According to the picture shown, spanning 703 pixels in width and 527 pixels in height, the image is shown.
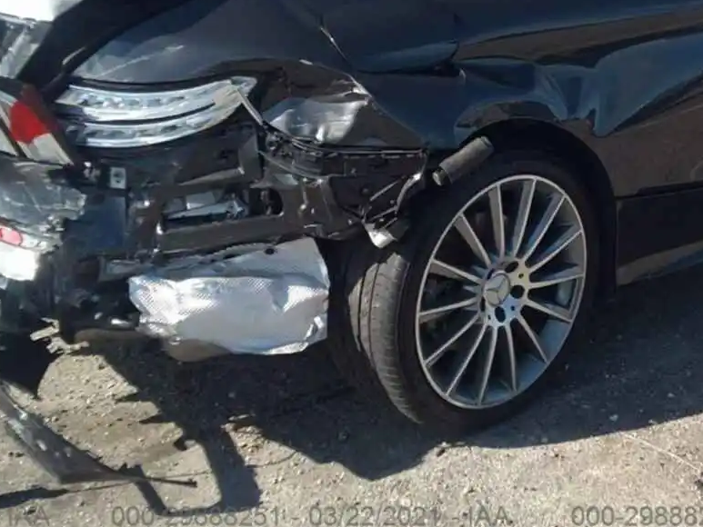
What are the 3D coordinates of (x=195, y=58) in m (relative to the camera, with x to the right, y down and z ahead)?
(-0.34, -0.46, 2.96)

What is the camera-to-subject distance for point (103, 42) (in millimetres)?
2996

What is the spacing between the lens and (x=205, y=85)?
2964mm

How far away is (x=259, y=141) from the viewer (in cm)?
301

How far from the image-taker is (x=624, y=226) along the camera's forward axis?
3600 millimetres

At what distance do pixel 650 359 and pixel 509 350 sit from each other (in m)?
0.59

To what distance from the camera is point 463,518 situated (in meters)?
3.14

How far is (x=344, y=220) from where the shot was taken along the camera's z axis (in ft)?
10.0

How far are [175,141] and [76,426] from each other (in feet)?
3.22

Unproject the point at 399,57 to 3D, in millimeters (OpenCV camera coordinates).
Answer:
(116, -494, 3087)

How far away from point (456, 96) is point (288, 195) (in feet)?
1.58

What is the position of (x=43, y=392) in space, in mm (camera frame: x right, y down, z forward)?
(-830, 349, 3741)

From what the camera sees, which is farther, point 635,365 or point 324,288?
point 635,365

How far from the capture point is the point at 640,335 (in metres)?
4.00

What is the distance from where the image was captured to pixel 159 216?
3006 millimetres

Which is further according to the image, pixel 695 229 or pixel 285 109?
pixel 695 229

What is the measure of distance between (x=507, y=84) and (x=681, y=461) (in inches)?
42.5

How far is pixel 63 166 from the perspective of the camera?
300cm

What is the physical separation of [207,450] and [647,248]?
134cm

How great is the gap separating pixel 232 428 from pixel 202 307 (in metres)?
0.61
